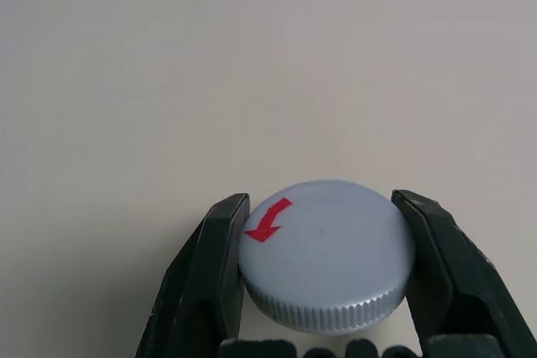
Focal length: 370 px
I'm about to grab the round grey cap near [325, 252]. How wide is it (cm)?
That'd be about 4.5 cm.
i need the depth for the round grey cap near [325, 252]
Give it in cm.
About 9.4 cm from the camera.
